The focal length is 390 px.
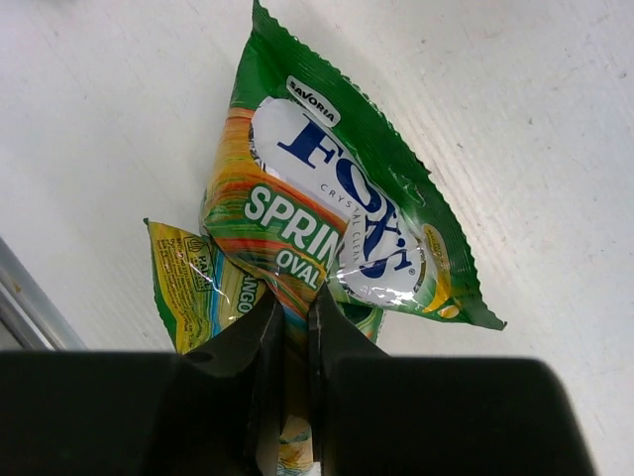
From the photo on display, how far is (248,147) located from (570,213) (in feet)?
0.474

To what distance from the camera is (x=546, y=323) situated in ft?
0.603

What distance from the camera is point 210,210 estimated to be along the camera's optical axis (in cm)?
12.3

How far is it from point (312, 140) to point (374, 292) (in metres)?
0.054

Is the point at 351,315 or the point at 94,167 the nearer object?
the point at 351,315

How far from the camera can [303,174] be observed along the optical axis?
0.116m

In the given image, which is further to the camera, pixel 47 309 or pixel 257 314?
pixel 47 309

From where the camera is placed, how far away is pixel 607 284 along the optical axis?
17.6cm

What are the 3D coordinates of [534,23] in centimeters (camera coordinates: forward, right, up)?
(15.5, 8.8, 8.9)

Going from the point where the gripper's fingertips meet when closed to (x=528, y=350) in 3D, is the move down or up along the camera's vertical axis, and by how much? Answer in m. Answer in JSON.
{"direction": "down", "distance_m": 0.035}

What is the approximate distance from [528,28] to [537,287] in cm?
11.2

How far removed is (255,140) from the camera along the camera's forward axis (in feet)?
0.388

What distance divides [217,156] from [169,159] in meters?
0.069

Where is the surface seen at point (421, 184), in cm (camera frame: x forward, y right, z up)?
(13.2, 3.5, 2.0)

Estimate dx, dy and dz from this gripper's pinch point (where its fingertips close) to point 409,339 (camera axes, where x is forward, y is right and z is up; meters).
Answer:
(0.044, 0.052, -0.031)

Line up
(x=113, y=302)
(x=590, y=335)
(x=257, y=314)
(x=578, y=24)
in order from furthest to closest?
1. (x=113, y=302)
2. (x=590, y=335)
3. (x=578, y=24)
4. (x=257, y=314)

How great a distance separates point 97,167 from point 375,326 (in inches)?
6.09

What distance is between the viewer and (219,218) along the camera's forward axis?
119 mm

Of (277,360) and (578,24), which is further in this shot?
(578,24)

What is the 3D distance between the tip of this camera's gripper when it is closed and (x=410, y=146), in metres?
0.080

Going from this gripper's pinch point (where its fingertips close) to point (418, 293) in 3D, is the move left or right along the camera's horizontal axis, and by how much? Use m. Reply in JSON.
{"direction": "right", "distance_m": 0.042}

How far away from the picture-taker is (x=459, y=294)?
0.140 metres

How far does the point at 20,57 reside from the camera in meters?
0.182

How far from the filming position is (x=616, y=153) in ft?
0.535

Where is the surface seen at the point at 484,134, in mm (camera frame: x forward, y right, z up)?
(167, 73, 47)

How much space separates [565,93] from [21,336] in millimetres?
308

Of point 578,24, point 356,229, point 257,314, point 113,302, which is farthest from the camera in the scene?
point 113,302
